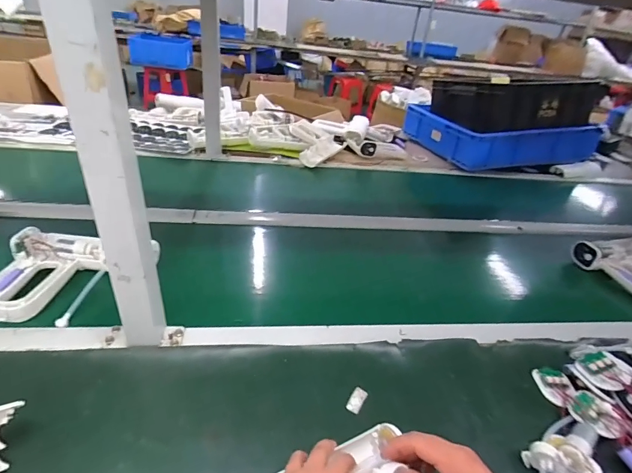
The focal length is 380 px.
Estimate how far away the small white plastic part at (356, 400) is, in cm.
48.4
